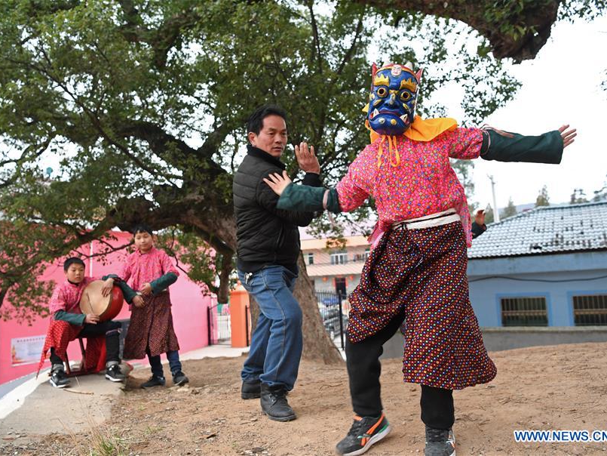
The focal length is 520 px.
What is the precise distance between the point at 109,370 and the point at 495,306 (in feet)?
34.8

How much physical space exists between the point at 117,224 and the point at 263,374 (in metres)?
5.08

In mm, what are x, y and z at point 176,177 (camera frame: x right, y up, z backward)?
(-1737, 683, -7117)

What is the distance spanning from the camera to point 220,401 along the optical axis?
391 centimetres

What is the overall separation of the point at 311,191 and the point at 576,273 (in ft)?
38.3

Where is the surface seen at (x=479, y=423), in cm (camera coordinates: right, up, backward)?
(91, -101, -272)

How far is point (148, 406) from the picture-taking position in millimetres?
4072

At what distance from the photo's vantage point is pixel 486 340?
995cm

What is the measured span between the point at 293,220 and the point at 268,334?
944 mm

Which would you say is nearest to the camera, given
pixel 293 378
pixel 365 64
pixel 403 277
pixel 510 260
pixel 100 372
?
pixel 403 277

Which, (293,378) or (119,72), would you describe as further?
(119,72)

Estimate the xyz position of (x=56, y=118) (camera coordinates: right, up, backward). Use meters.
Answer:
(-2.95, 1.31, -6.20)

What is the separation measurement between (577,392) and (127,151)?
5.58m

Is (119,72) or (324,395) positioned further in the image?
(119,72)

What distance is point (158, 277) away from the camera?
5.23 metres

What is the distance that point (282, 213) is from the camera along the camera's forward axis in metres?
3.22

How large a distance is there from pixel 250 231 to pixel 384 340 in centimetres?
121

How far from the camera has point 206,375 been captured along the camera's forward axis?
20.5ft

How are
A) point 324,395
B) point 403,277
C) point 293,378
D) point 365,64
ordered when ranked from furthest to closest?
point 365,64 → point 324,395 → point 293,378 → point 403,277

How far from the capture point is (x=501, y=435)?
250 cm

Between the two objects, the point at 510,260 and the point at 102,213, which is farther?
the point at 510,260

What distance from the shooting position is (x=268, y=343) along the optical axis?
139 inches

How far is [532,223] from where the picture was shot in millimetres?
15032
